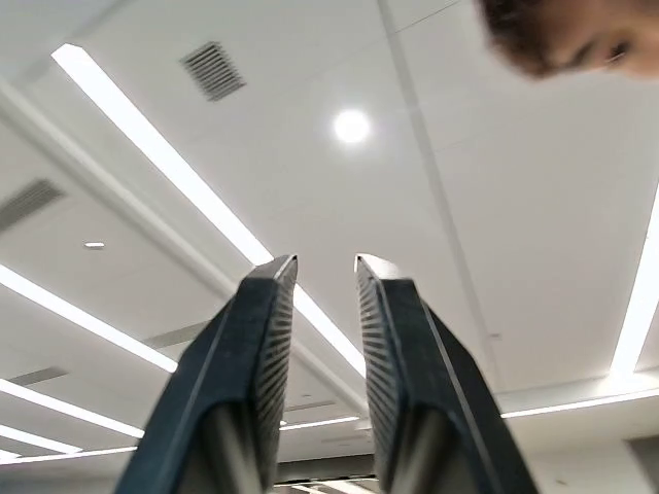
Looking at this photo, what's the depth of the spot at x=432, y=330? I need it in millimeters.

I'd estimate 65 mm.

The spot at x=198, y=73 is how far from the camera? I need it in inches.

I'd estimate 43.0 in.

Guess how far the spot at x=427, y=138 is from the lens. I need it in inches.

About 48.2 in.

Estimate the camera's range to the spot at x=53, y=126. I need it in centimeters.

It's 124.9 cm away.

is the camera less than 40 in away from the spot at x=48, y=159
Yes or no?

No

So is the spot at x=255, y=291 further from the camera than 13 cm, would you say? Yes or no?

No

